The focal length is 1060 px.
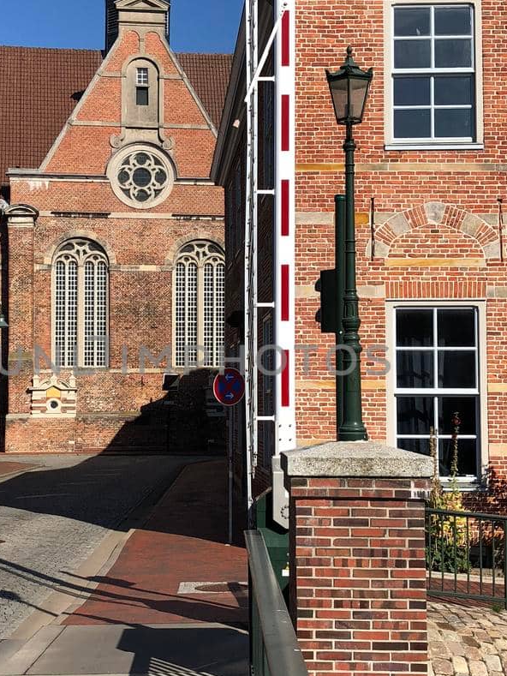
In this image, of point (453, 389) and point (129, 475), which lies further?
point (129, 475)

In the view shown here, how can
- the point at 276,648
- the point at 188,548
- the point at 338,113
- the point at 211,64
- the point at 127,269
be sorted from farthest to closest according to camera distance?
1. the point at 211,64
2. the point at 127,269
3. the point at 188,548
4. the point at 338,113
5. the point at 276,648

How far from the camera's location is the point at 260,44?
1559 centimetres

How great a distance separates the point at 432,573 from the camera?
454 inches

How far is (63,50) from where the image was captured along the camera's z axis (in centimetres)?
5784

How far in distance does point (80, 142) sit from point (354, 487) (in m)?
45.9

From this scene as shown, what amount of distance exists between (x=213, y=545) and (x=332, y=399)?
4.21m

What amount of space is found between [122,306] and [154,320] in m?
1.60

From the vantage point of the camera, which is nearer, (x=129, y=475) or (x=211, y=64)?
(x=129, y=475)

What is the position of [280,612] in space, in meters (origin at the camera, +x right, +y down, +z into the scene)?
(0.12, 1.19, 4.58)

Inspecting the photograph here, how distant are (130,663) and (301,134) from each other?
7211 mm

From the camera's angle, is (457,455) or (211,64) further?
(211,64)

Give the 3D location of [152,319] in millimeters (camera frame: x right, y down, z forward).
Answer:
(-4671, -874, 48735)

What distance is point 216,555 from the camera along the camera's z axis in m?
15.2

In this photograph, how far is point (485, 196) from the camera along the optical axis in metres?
13.5

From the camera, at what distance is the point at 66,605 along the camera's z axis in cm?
1157

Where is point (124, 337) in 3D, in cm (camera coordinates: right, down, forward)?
(-593, -4, 4827)

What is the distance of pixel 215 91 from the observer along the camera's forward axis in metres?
56.1

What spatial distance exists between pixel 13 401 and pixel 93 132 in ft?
42.9

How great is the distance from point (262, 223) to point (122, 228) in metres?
33.6

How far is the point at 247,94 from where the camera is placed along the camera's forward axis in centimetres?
1477

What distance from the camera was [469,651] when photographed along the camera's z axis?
8.97m

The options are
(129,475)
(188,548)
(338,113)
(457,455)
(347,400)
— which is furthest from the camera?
(129,475)
